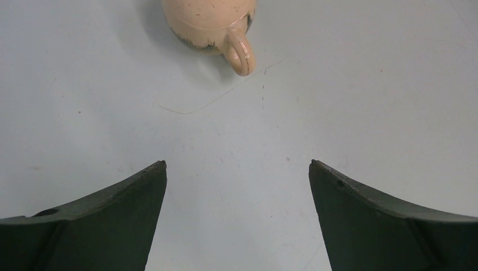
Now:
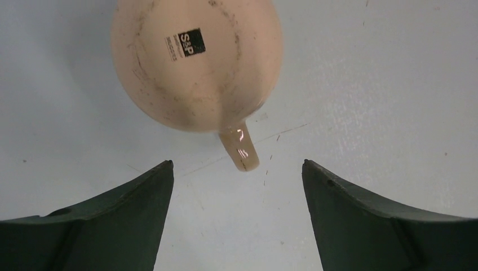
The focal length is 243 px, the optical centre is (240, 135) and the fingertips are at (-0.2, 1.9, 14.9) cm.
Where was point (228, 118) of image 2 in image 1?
[228, 15]
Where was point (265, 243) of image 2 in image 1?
[274, 161]
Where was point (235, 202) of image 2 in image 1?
[243, 125]
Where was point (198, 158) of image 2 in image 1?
[210, 94]
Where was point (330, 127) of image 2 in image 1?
[299, 61]
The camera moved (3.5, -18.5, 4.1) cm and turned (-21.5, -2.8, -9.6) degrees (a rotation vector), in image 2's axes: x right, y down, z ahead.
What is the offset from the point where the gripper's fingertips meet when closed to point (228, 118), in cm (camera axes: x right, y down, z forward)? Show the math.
In image 1: (228, 15)
Lens distortion: small
With the camera's turn undone = (228, 15) rotated by (21.5, 2.8, 9.6) degrees = (274, -132)
Parallax in y = -132 − 118 = -250 px
Pixels from centre = -132 − 135 = -267 px
Depth = (focal length × move down − pixels from centre × move ahead) / parallax = (243 × (-18.5) − (-267) × 4.1) / (-250) = (-4495.5 − (-1094.7)) / (-250) = -3400.8 / (-250) = 13.6 cm
Right of the camera = (x − centre x) × depth / focal length = (228 − 240) × 13.6 / 243 = -0.7 cm
Down from the camera = (y − centre y) × depth / focal length = (118 − 135) × 13.6 / 243 = -1.0 cm
From the fingertips = (right, down, depth) − fingertips = (-0.7, -1.0, 13.6) − (-0.2, 1.9, 14.9) = (-0.5, -2.9, -1.3) cm
Is that point where the fingertips would close? no
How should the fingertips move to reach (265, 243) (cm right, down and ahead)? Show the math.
In image 1: (274, 161)
Lens distortion: small
With the camera's turn undone = (274, 161) rotated by (21.5, 2.8, 9.6) degrees = (290, 75)
Parallax in y = 75 − 243 = -168 px
Pixels from centre = 75 − 135 = -60 px
Depth = (focal length × move down − pixels from centre × move ahead) / parallax = (243 × (-18.5) − (-60) × 4.1) / (-168) = (-4495.5 − (-246)) / (-168) = -4249.5 / (-168) = 25.3 cm
Right of the camera = (x − centre x) × depth / focal length = (265 − 240) × 25.3 / 243 = 2.6 cm
Down from the camera = (y − centre y) × depth / focal length = (243 − 135) × 25.3 / 243 = 11.2 cm
From the fingertips = (right, down, depth) − fingertips = (2.6, 11.2, 25.3) − (-0.2, 1.9, 14.9) = (2.8, 9.3, 10.4) cm
Is that point where the fingertips would close? no
